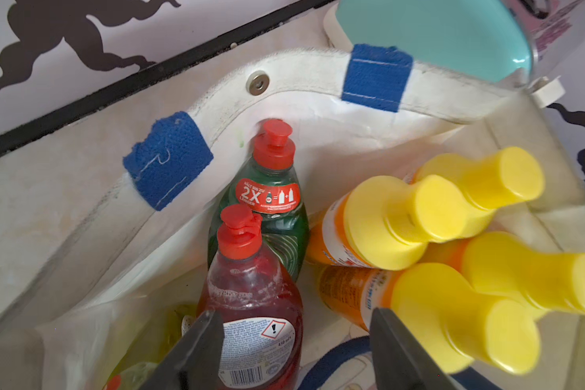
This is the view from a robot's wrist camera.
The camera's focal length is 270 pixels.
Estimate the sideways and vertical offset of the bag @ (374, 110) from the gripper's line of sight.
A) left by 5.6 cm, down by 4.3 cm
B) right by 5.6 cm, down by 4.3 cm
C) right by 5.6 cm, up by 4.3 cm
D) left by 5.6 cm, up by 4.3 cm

C)

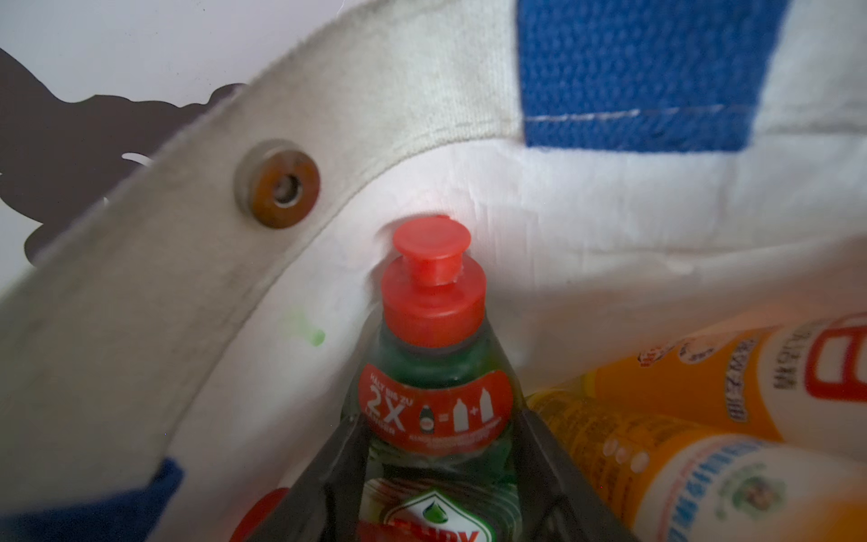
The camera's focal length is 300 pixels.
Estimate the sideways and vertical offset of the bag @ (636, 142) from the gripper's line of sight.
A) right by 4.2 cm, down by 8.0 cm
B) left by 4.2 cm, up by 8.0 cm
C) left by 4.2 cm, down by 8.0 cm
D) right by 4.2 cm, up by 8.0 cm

D)

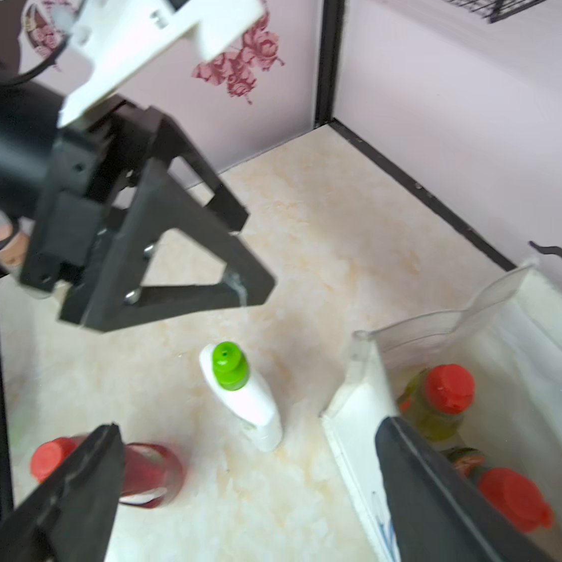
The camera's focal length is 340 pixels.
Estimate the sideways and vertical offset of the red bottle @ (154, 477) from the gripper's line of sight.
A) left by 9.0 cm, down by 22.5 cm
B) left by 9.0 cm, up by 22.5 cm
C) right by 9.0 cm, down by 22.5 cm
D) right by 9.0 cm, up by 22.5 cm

A)

